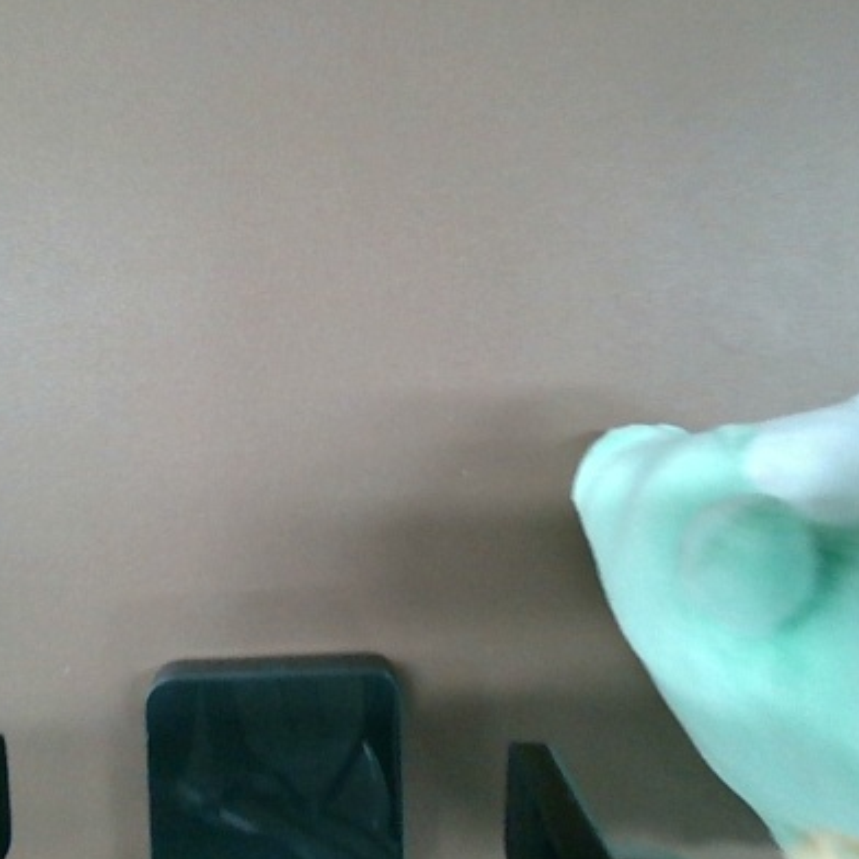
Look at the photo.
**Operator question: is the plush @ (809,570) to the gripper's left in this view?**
no

